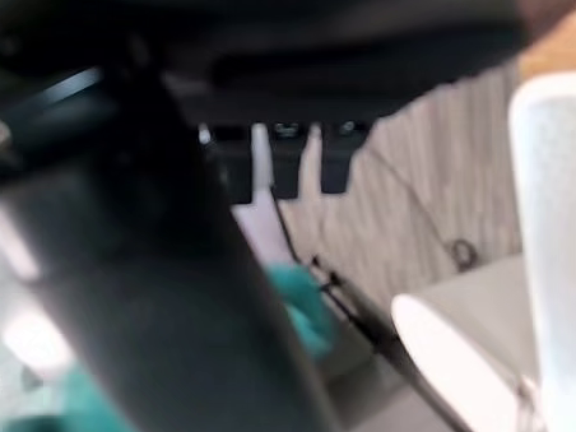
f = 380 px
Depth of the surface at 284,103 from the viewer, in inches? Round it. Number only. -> 3
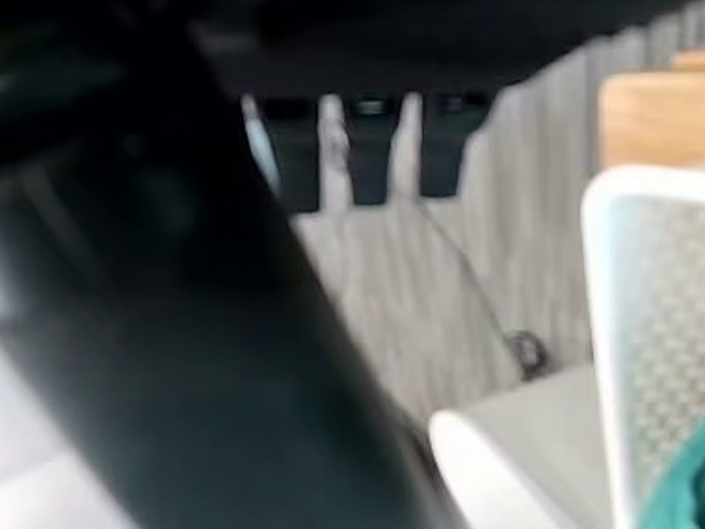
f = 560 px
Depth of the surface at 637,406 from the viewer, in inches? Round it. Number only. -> 12
